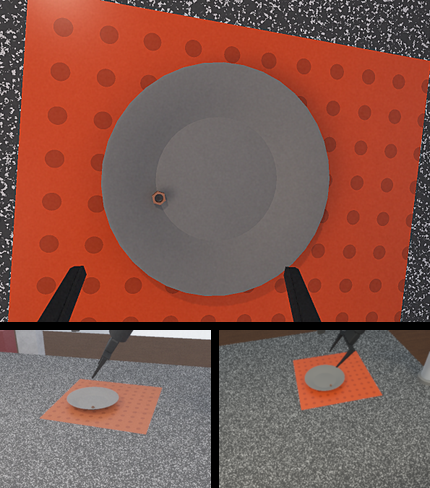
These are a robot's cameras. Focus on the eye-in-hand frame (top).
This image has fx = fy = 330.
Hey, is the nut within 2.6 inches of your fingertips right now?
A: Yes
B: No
B: No
